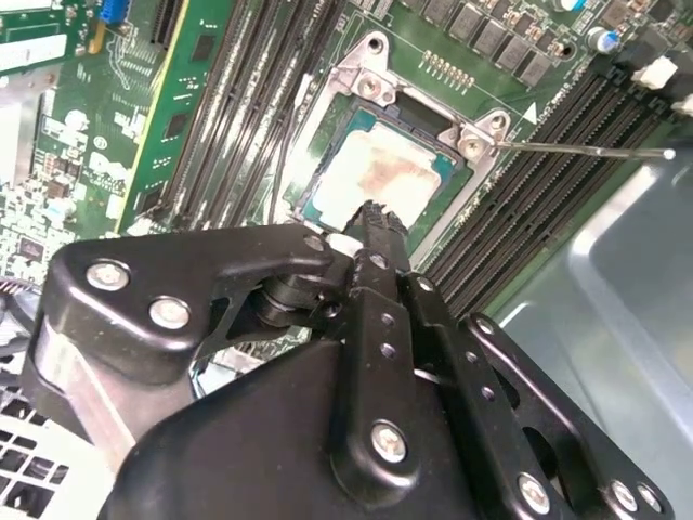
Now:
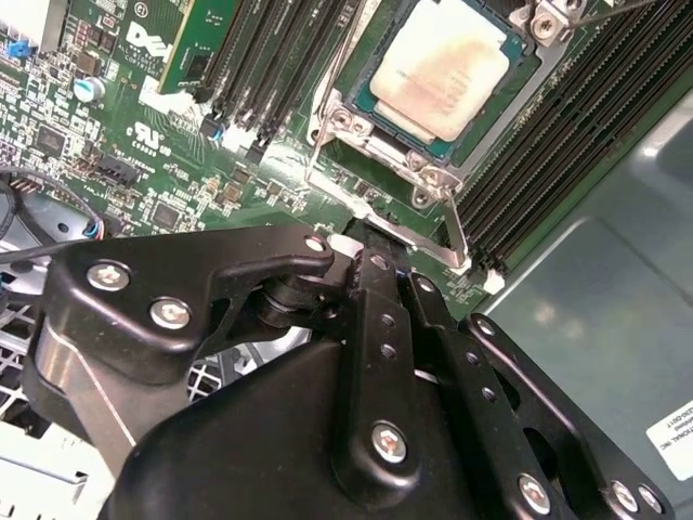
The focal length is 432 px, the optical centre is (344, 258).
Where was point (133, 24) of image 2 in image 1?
[95, 154]
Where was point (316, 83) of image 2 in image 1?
[266, 196]
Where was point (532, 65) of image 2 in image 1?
[465, 174]
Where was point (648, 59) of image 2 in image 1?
[574, 165]
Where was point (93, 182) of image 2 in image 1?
hidden
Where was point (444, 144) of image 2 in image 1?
hidden
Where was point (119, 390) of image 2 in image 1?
on the gripper
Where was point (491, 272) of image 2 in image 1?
hidden
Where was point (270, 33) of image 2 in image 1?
[218, 157]
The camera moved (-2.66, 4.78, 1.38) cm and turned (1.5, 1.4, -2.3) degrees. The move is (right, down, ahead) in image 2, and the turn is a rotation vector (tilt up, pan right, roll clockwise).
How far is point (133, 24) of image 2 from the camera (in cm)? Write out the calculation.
Same point in image 1: (95, 154)
Lens distortion: small
Without the rotation = (95, 154) rotated by (-1.5, -1.4, 2.3) degrees = (87, 154)
Disparity in y = 154 - 24 = 130 px
Pixels from centre = 154 - 258 = -104 px
Depth = (focal length · move down - pixels from centre · move ahead) / disparity = (432 · 4.78 - (-104) · 1.38) / 130 = (2064.96 - (-143.52)) / 130 = 2208.48 / 130 = 17.0 cm
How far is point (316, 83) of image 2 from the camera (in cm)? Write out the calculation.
Same point in image 1: (266, 196)
Lens distortion: small
Without the rotation = (266, 196) rotated by (-1.5, -1.4, 2.3) degrees = (258, 204)
Disparity in y = 204 - 83 = 121 px
Pixels from centre = 204 - 258 = -54 px
Depth = (focal length · move down - pixels from centre · move ahead) / disparity = (432 · 4.78 - (-54) · 1.38) / 121 = (2064.96 - (-74.52)) / 121 = 2139.48 / 121 = 17.7 cm
